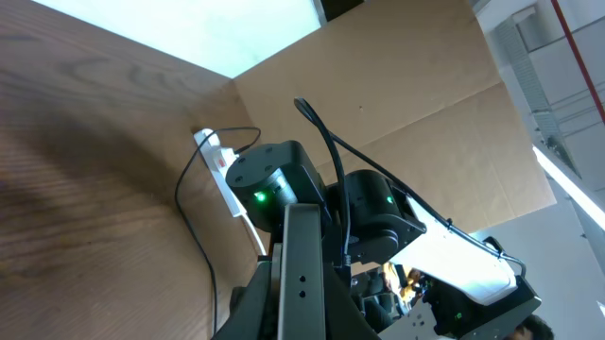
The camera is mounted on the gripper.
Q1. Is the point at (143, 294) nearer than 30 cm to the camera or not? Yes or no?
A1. no

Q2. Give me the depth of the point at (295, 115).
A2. 106.1 cm

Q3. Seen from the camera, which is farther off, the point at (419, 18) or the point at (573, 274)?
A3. the point at (573, 274)

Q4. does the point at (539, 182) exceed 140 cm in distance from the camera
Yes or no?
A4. no

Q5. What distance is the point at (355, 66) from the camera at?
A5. 99.5 cm

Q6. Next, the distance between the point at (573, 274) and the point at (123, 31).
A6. 407.5 cm

